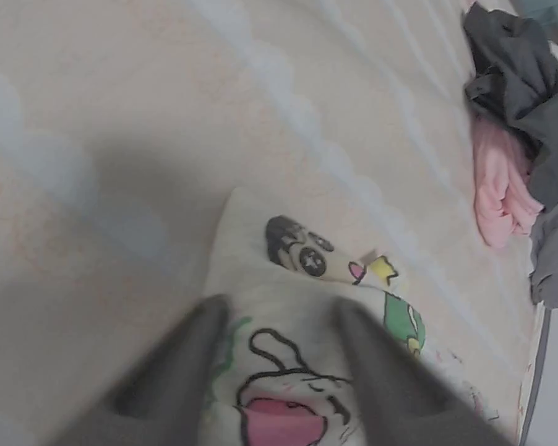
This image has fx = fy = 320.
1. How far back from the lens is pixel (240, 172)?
0.115 meters
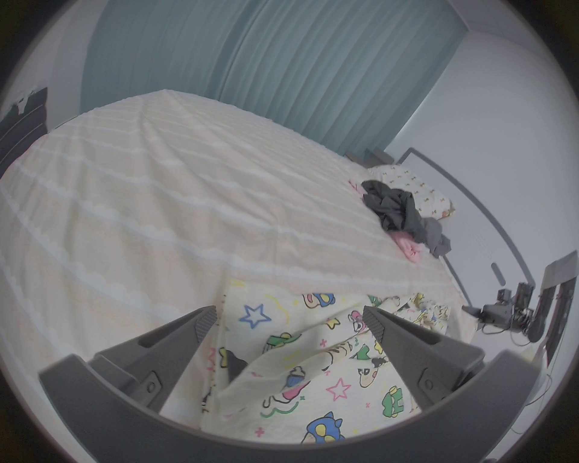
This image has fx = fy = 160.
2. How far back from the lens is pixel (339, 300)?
0.193 meters
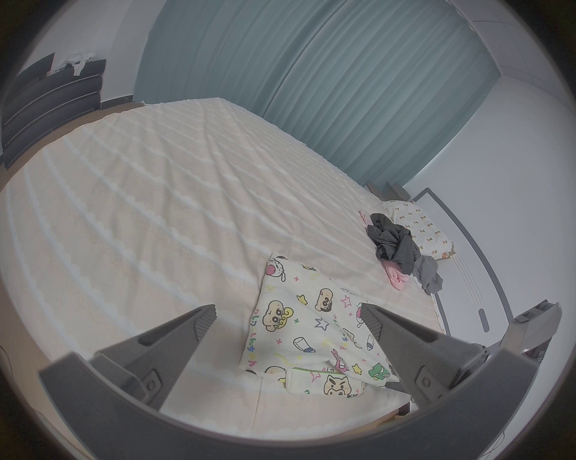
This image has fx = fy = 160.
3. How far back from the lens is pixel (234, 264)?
0.258 meters
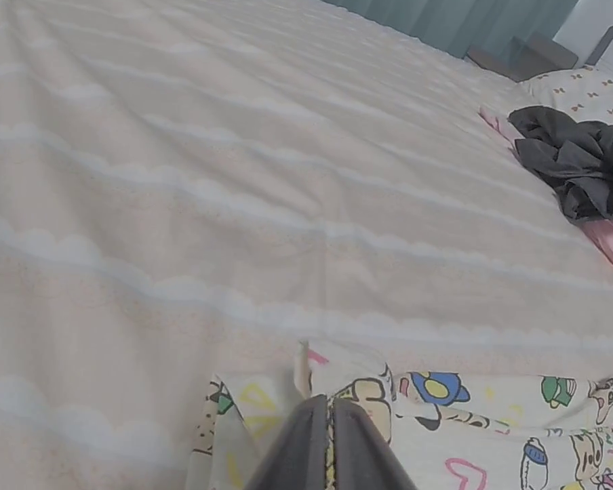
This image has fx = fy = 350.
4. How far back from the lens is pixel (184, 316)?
0.169 meters
